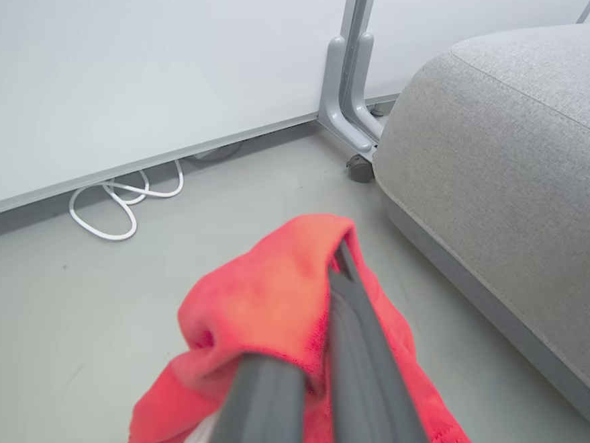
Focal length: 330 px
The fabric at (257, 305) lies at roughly 77 millimetres from the camera.
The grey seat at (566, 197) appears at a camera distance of 295 millimetres.
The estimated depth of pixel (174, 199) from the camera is 634 millimetres.
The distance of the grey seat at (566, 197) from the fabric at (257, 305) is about 354 millimetres.
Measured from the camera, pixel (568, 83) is 310 millimetres away.
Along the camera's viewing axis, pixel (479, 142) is 354 millimetres out.
